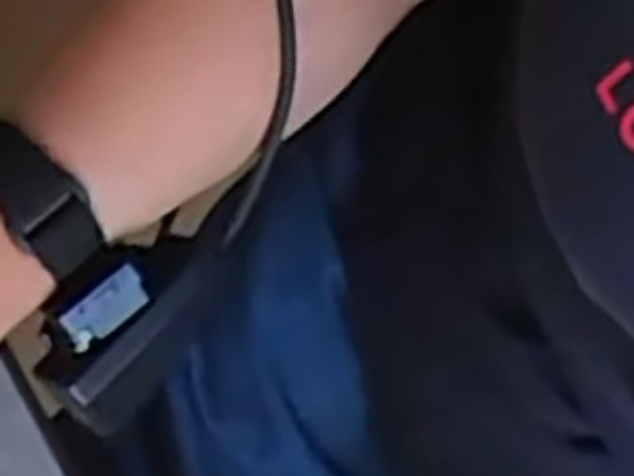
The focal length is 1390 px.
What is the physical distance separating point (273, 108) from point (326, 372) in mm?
153

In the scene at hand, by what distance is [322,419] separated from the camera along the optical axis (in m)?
0.58

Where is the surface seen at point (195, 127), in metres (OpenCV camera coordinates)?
(-0.040, -0.036, 0.453)

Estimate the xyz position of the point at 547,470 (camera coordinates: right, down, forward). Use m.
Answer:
(0.076, 0.077, 0.475)

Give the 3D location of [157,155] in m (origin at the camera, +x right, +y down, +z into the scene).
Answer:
(-0.053, -0.027, 0.453)

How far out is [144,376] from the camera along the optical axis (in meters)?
0.44

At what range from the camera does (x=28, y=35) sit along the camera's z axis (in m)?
1.29

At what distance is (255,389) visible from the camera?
0.57 m

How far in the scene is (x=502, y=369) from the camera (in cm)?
48.0

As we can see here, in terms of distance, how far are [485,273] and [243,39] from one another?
0.12 m

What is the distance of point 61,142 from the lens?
1.438 feet

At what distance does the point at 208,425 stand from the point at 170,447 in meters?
0.02

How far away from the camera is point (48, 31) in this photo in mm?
1306

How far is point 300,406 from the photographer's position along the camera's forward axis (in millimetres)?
575

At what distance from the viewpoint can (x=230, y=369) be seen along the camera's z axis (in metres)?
0.56
